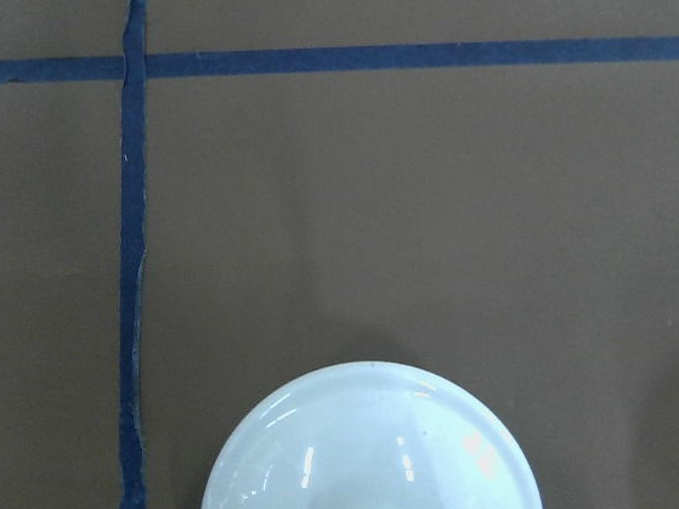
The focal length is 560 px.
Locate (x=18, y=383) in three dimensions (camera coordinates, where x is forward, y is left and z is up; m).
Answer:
(0.206, 0.117, -0.047)

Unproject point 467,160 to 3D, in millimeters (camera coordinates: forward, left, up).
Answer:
(215, -49, 36)

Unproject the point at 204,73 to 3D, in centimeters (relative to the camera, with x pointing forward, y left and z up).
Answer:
(21.9, 5.3, 7.1)

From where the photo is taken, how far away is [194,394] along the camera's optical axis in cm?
20.6

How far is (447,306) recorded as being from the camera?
0.688 feet

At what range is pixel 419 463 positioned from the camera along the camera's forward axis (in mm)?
190

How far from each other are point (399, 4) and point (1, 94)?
0.16m

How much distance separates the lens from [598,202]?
0.703ft

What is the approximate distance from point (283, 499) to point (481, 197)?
12.9 cm

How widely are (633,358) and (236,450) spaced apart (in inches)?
5.79

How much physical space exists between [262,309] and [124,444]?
6.9 centimetres

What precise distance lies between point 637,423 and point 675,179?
93 mm

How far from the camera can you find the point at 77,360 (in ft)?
0.68

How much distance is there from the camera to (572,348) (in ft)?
0.69

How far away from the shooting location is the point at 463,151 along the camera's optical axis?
0.708ft

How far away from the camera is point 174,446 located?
0.670ft

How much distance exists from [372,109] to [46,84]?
128mm

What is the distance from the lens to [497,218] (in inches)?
8.40
